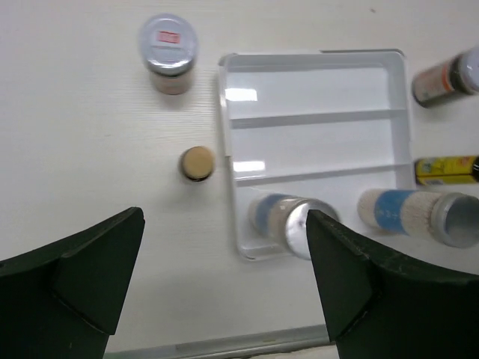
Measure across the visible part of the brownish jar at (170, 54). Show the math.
Physical size ≈ 5.9 cm
Opposite edges: (141, 54), (197, 54)
Size in pixels = 197 - 141 = 56 px
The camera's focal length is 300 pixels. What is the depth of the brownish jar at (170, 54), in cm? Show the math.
Distance = focal length · physical size / size in pixels = 300 · 5.9 / 56 = 31.6 cm
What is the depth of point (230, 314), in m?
0.420
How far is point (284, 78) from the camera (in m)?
0.422
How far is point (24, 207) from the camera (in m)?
0.375
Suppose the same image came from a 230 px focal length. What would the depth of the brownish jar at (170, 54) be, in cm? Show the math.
Distance = focal length · physical size / size in pixels = 230 · 5.9 / 56 = 24.2 cm
